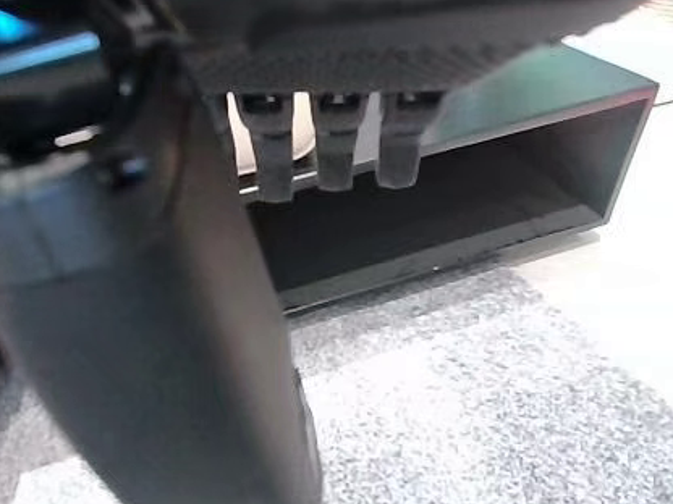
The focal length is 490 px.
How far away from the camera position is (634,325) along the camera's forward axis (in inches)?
22.83

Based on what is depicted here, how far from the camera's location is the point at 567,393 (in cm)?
51.4

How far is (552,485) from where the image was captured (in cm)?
44.8

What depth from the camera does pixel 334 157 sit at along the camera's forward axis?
0.466ft

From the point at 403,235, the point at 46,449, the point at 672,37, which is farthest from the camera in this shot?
the point at 672,37

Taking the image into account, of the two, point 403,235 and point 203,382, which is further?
point 403,235

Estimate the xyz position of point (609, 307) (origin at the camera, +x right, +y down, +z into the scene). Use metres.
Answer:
(0.313, 0.063, 0.599)

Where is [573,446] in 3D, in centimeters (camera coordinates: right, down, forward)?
(21.4, 17.7, 47.4)

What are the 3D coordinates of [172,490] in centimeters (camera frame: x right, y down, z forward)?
(-2.6, 3.8, 7.7)

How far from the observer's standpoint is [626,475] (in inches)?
17.90

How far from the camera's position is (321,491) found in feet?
0.335

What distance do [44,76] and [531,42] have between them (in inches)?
2.35

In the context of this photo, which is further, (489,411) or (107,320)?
(489,411)

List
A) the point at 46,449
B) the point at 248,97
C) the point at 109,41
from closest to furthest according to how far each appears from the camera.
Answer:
the point at 109,41 → the point at 248,97 → the point at 46,449

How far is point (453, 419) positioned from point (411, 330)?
116 mm

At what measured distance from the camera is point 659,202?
748mm

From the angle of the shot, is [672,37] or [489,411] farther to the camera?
[672,37]

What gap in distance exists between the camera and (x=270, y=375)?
0.080 m

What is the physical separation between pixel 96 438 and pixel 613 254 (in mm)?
716

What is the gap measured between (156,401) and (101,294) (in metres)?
0.020

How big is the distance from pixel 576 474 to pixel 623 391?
11.0 centimetres

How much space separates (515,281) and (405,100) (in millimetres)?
569

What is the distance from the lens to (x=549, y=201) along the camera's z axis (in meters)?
0.685
